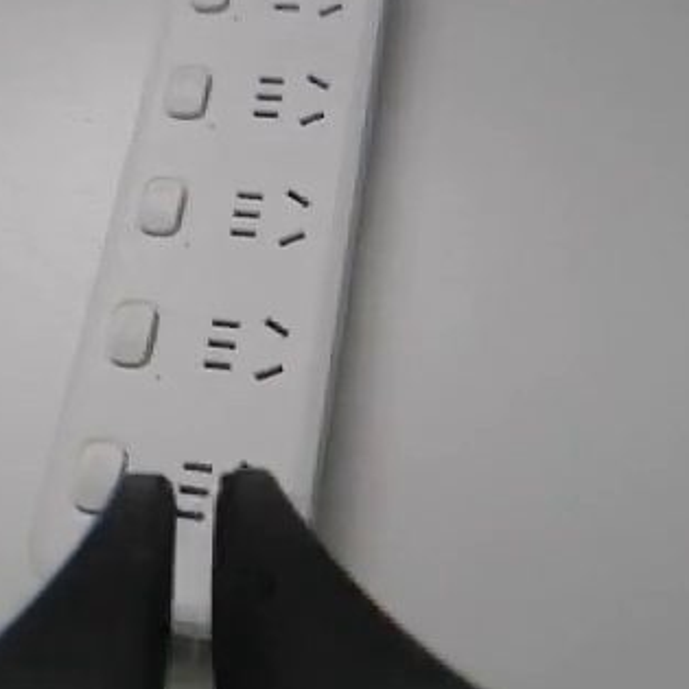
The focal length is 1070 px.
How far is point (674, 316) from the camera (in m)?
0.315
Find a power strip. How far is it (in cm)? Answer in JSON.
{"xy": [211, 333], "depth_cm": 30.0}
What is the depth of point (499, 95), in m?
0.357
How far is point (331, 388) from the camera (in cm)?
29.7
